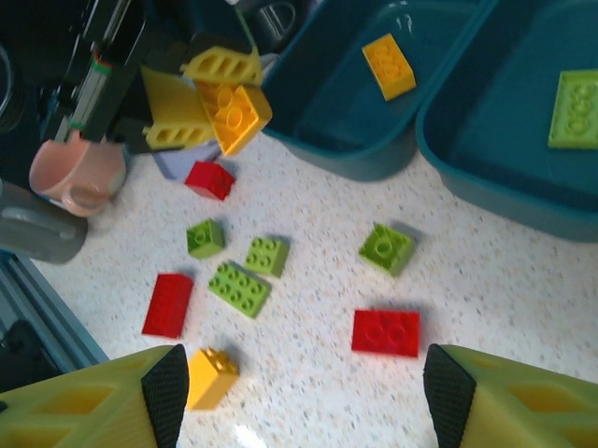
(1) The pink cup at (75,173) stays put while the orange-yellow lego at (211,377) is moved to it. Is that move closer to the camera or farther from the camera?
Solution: Farther.
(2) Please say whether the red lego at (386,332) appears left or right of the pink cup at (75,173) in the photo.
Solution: Right.
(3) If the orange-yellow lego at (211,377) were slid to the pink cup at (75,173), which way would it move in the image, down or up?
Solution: Up.
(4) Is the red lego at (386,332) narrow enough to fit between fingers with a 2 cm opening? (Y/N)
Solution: N.
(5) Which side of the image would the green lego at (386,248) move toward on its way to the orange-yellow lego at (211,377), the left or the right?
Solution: Left.
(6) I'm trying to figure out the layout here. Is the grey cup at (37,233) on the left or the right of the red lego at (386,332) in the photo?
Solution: Left.
